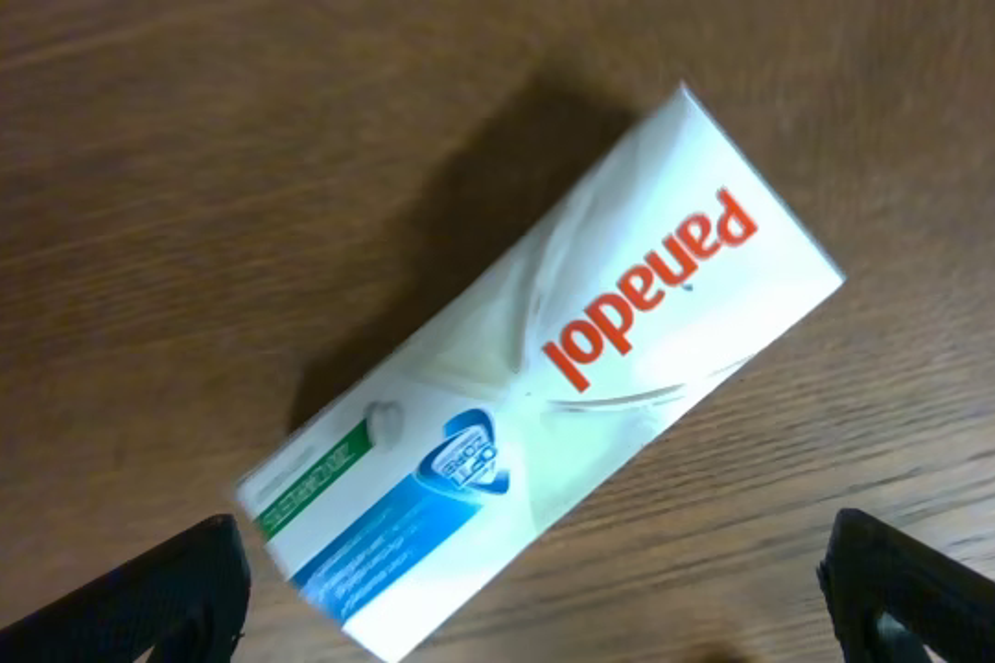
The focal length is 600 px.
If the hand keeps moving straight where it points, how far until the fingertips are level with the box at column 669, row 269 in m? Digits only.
0.040
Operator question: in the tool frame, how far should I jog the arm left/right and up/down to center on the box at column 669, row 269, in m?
right: 0.026, up: 0.032
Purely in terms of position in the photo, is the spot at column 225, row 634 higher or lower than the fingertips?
lower
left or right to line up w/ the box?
right
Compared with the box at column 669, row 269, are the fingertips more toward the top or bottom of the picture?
bottom
